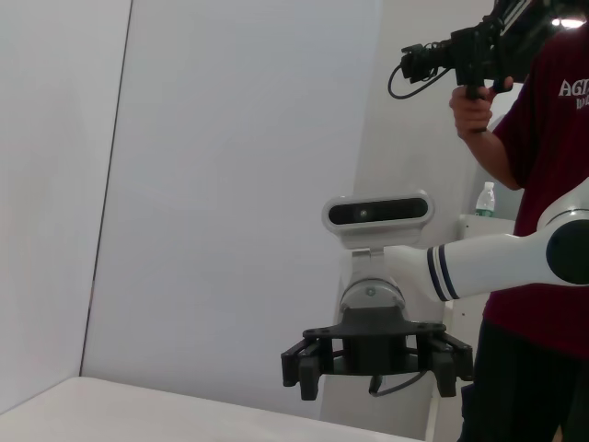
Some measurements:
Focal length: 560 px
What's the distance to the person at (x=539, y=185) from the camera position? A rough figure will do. 108 cm
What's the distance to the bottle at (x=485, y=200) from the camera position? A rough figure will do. 236 cm
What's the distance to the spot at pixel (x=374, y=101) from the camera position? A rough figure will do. 200 cm
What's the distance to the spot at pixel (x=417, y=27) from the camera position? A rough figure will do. 200 cm
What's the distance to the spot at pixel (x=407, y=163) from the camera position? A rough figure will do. 203 cm
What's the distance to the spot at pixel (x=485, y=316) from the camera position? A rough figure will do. 115 cm
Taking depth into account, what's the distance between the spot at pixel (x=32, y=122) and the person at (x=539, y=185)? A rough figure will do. 88 cm
